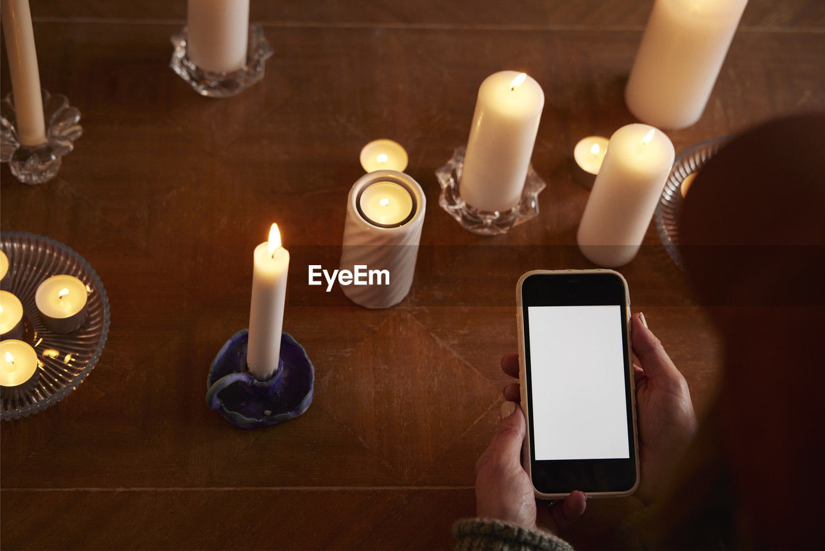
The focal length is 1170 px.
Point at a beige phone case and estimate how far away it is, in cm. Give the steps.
Position in the image: (527, 398)
Edges: (560, 271), (588, 495)
Span in pixels = √((588 - 560)² + (495 - 271)²) = 226 px
True span ≈ 14.7 cm
Depth = focal length · true span / span in pixels = 1170 · 14.7 / 226 = 76.1 cm
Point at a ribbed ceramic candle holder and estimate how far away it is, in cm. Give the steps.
Position in the image: (381, 246)
Edges: (374, 307), (391, 170)
Span in pixels = √((391 - 374)² + (307 - 170)²) = 138 px
True span ≈ 9.3 cm
Depth = focal length · true span / span in pixels = 1170 · 9.3 / 138 = 78.8 cm
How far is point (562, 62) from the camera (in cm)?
96.7
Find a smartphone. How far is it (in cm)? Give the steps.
Position in the image: (577, 383)
Edges: (569, 271), (589, 495)
Span in pixels = √((589 - 569)² + (495 - 271)²) = 225 px
True span ≈ 14.9 cm
Depth = focal length · true span / span in pixels = 1170 · 14.9 / 225 = 77.5 cm
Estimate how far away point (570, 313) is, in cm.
78.5
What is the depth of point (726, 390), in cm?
57.0
